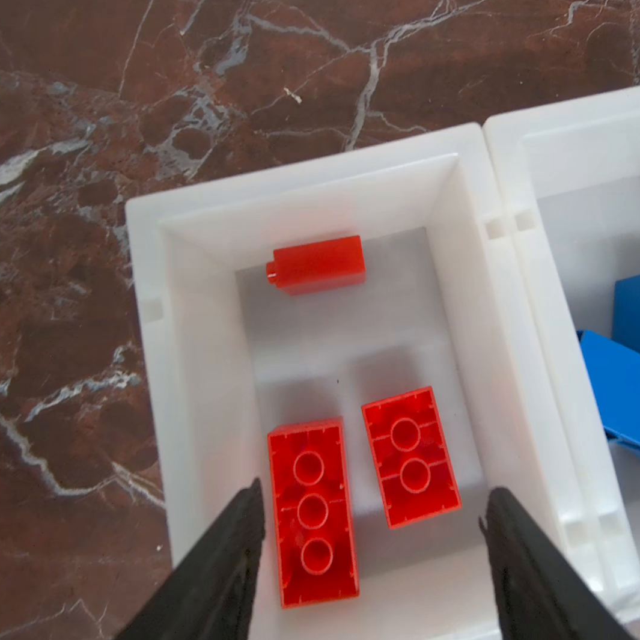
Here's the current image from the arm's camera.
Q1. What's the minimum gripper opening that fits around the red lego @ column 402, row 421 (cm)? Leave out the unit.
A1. 3.1

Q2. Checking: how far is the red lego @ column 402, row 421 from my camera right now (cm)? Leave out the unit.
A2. 17.7

